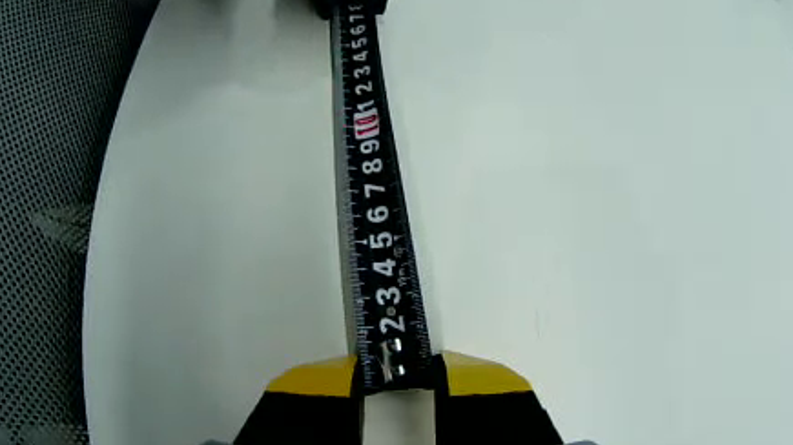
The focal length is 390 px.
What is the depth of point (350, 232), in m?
0.135
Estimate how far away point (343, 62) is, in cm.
17.3
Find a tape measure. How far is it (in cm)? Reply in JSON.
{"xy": [394, 354], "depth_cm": 11.4}
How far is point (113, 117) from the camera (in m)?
0.208
